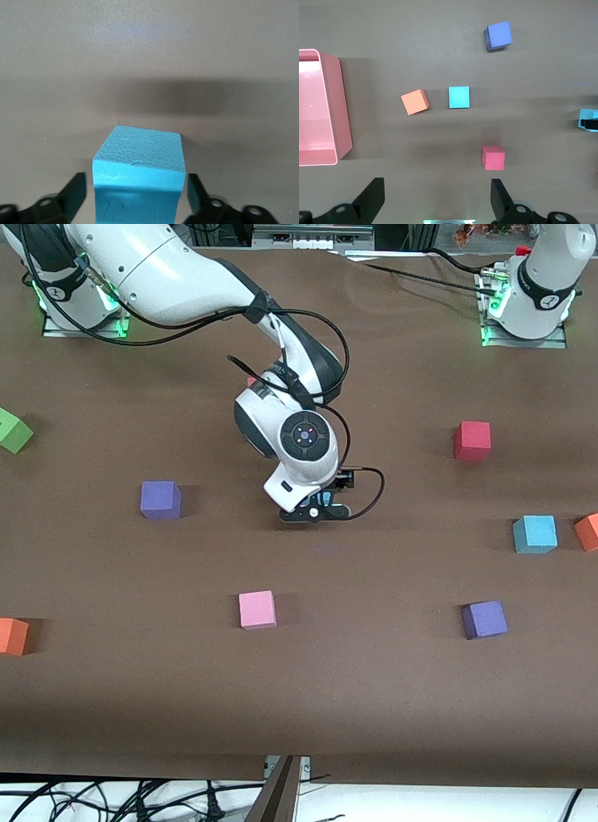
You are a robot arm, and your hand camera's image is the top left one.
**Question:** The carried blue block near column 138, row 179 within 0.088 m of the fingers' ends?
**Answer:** Yes.

